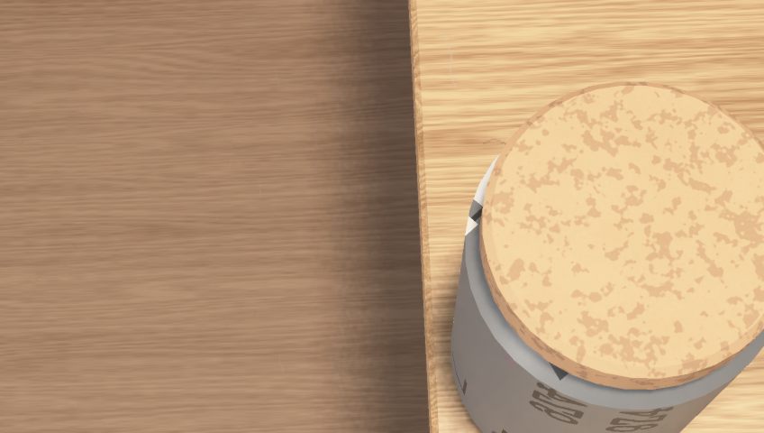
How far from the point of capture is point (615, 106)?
0.314m

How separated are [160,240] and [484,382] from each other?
2.600ft

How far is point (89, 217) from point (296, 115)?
191 mm

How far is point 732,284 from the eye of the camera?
0.300m

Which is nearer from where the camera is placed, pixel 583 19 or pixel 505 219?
pixel 505 219

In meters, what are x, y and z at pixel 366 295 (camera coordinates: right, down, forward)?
(-0.013, 0.063, 1.106)

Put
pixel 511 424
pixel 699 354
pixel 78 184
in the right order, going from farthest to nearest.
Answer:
pixel 78 184, pixel 511 424, pixel 699 354

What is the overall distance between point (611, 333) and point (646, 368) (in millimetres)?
10

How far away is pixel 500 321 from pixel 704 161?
0.058 metres

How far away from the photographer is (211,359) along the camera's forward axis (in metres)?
1.090

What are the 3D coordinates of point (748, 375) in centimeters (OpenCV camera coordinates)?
(11.1, 4.8, 41.9)

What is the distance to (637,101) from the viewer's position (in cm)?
31.4

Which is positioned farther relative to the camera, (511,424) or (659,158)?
(511,424)

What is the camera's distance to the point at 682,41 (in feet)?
1.498

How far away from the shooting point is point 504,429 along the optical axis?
381 mm

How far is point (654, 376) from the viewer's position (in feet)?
0.967

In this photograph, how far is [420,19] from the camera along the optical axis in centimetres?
46.1
